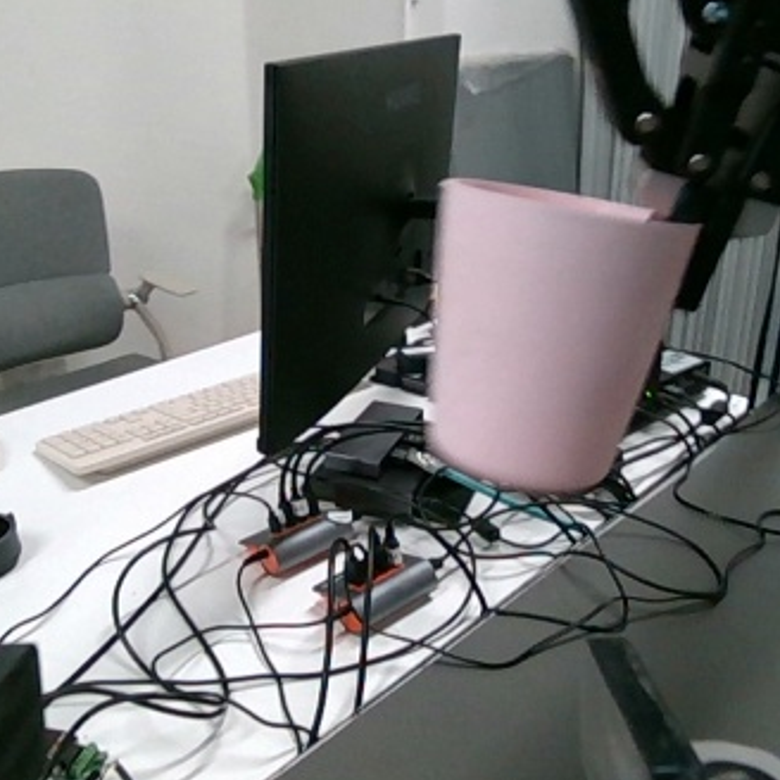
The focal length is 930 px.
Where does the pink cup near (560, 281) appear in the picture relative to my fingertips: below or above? In the picture, the pink cup near (560, 281) is above the fingertips.
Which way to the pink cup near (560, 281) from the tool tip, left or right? Right, I think.
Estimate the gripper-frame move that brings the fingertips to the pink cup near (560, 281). You'd move 59 mm right, 73 mm up and 86 mm forward.
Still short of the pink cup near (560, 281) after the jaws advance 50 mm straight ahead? yes
